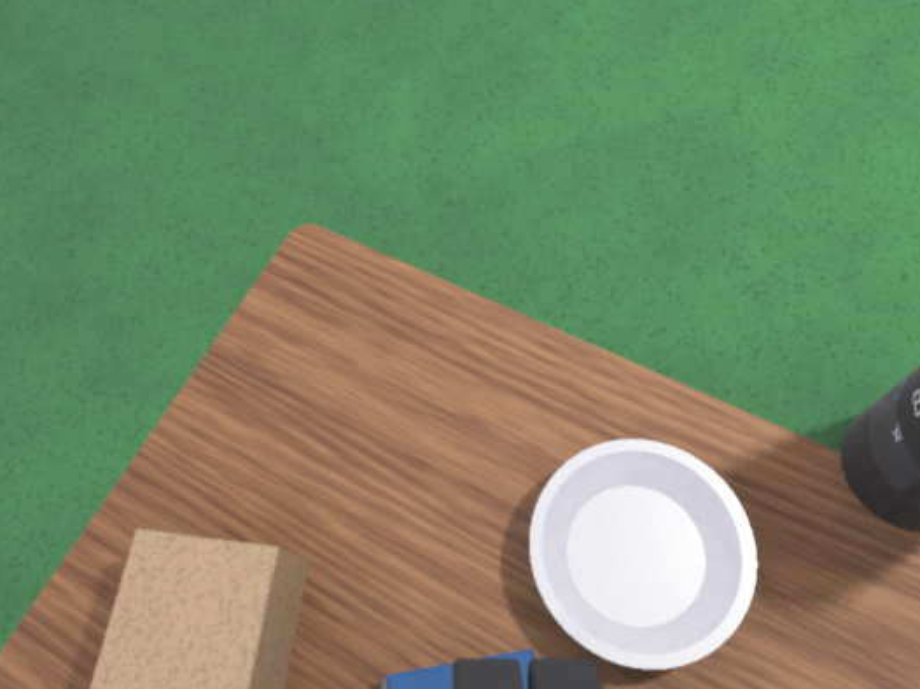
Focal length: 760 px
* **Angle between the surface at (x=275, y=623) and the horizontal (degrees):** 90
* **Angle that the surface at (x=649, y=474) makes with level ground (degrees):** 57
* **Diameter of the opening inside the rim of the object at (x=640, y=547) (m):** 0.076
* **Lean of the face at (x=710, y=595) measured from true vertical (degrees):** 34
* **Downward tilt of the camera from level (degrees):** 67
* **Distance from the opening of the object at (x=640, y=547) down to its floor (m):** 0.019
